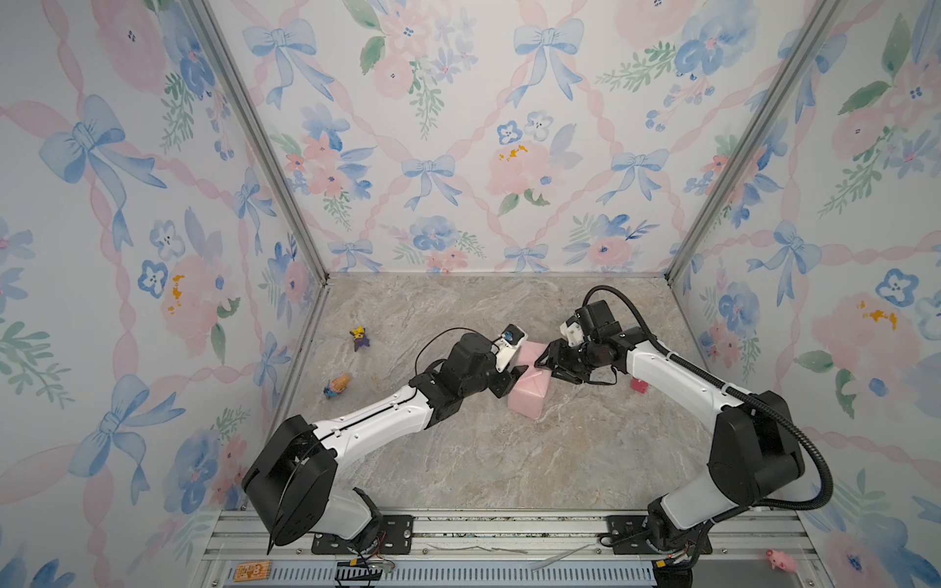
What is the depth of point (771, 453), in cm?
46.8
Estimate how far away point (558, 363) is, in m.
0.777
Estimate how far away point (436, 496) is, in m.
0.804
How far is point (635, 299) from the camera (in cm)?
119.6
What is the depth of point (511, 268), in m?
1.274
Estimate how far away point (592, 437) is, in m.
0.894
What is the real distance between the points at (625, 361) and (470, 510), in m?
0.472
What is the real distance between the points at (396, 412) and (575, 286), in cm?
85.4
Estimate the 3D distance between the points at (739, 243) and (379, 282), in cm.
106.4
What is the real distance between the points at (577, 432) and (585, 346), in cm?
26.2
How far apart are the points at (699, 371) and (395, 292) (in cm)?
90.2
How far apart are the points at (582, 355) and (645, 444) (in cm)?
32.3
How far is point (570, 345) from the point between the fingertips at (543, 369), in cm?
10.4
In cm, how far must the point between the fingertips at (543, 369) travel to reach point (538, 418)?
13.7
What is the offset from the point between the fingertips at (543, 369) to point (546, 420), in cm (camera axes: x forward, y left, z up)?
4.1, -1.4, -13.5
